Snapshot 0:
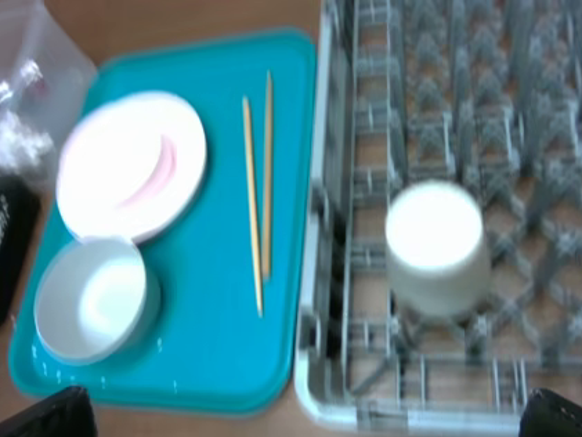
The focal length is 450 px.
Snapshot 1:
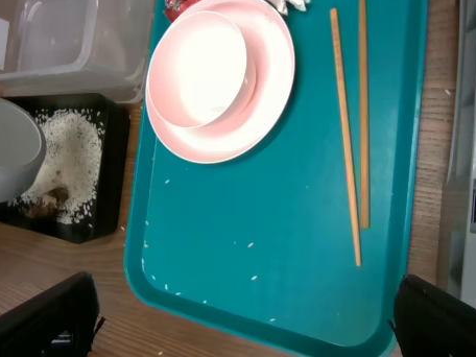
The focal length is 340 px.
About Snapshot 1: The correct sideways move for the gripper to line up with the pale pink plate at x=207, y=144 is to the left.
